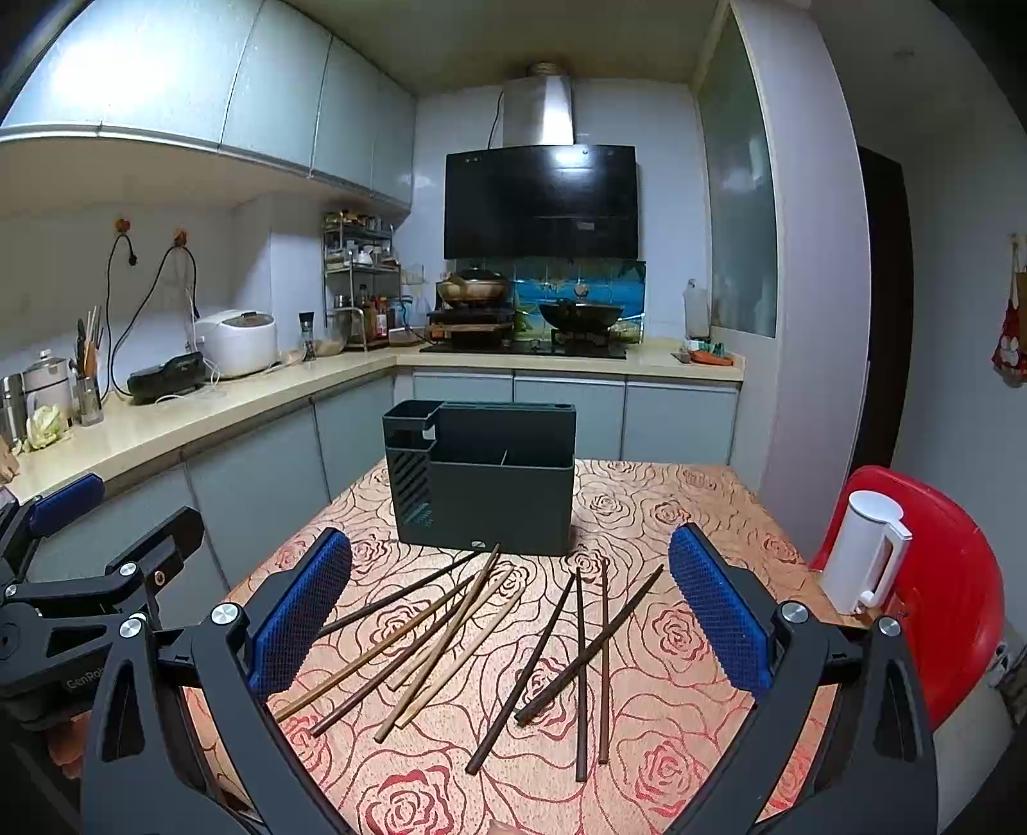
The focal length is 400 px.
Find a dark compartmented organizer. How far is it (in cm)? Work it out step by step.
Pixel: (475, 474)
Endpoints: (389, 475), (573, 480)
Size in the image = sqrt((573 - 389)**2 + (480 - 475)**2) = 184 px
Physical size ~ 20.5 cm
Depth = focal length * physical size / size in the image = 400 * 20.5 / 184 = 44.6 cm
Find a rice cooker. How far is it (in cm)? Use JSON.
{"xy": [237, 343], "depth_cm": 97.5}
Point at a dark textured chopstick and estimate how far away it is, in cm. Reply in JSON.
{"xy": [540, 703], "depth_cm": 23.7}
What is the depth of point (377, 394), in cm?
128.2
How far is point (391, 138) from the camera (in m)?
1.420
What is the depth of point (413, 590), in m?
0.376
